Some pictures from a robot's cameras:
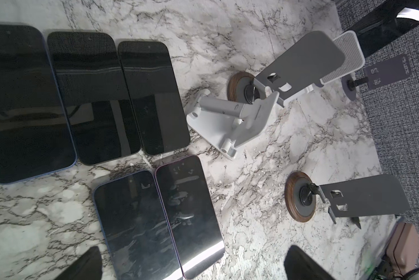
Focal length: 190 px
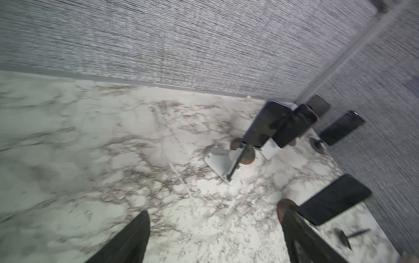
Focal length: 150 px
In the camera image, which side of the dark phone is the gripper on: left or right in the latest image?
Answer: Left.
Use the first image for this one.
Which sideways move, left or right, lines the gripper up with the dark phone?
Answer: Left.
